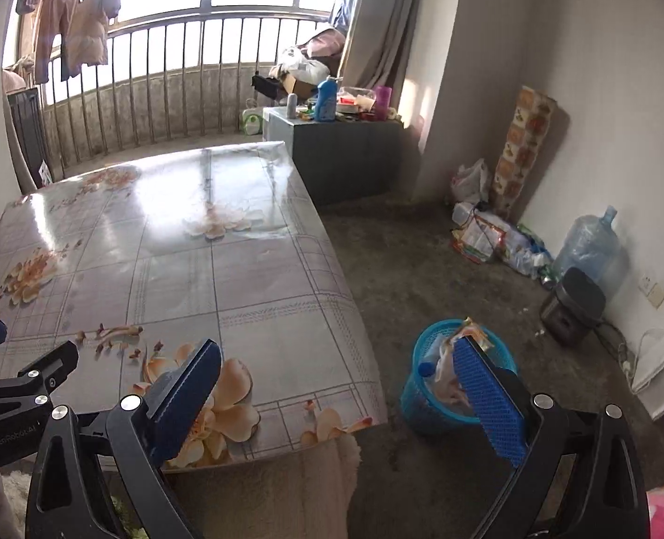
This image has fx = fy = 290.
Distance to the point at (570, 220) exceeds distance to the point at (124, 348) by how much? No need to be exact. Answer: About 90 cm
please estimate depth for the point at (492, 252)
No need to be exact. Answer: About 117 cm
From the camera's viewpoint, is the point at (105, 183) closer in than the point at (550, 210)? True or false? Answer: True
Camera distance of the point at (479, 127)? No need to be exact. Answer: About 126 cm
How far from the camera would you say the point at (382, 226) is? No need to be exact. Answer: About 128 cm
In three-dimensional space, how far apart are the point at (105, 183) and the point at (124, 348)? No need to be exact. Answer: About 44 cm
what's the real distance the point at (479, 127) to the point at (492, 252)
No need to be exact. Answer: About 70 cm
